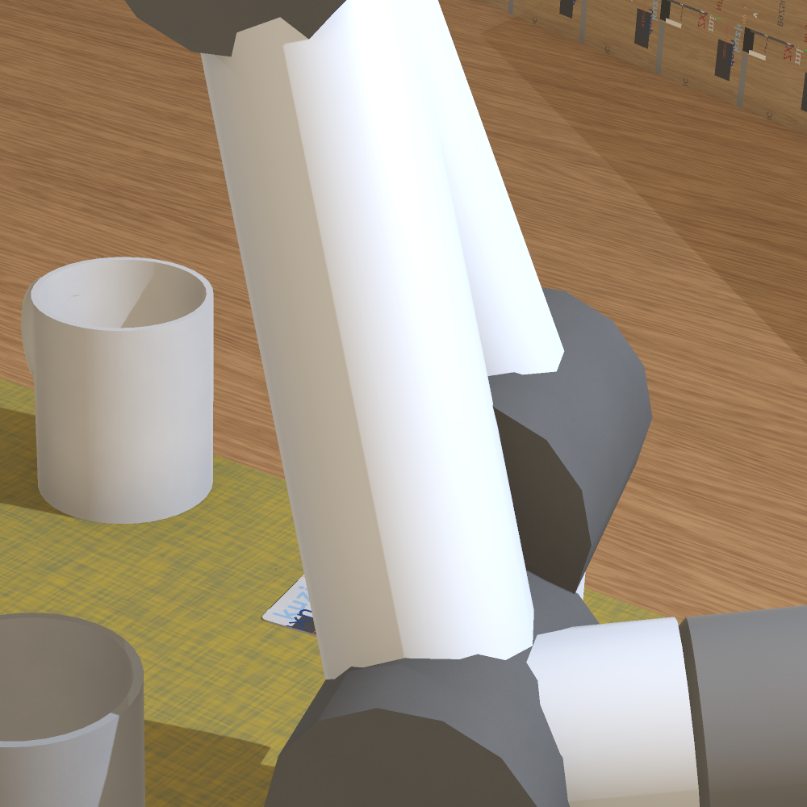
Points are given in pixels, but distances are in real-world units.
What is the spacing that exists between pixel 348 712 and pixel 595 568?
184.6 centimetres

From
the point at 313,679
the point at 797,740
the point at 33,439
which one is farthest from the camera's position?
the point at 33,439

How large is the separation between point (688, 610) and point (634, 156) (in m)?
1.342

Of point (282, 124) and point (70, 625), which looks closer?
point (282, 124)

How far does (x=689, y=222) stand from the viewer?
3.355 meters

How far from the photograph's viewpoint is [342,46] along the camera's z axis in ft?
2.117

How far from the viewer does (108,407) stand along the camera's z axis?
0.977 m

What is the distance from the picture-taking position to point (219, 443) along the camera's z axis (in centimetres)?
268.2

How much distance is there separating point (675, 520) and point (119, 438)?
1637 mm

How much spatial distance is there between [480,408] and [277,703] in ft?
0.850

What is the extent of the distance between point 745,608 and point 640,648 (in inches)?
69.78

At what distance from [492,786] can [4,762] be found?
14.8 centimetres

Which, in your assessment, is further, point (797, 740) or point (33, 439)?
point (33, 439)

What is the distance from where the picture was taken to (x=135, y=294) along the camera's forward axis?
1.035 metres

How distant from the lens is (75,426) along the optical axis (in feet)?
3.231

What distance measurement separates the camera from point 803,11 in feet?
11.981

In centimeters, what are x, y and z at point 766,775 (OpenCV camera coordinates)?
(10.2, 10.4, 64.4)

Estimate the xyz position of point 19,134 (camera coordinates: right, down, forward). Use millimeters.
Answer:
(-597, -418, 3573)

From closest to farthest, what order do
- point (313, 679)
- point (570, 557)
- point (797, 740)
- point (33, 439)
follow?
1. point (797, 740)
2. point (570, 557)
3. point (313, 679)
4. point (33, 439)

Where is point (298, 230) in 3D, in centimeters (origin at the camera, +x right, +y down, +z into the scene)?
(-3.0, -4.9, 64.8)

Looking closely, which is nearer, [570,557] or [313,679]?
[570,557]

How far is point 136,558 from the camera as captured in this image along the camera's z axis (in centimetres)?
97.6

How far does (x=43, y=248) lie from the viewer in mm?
3174
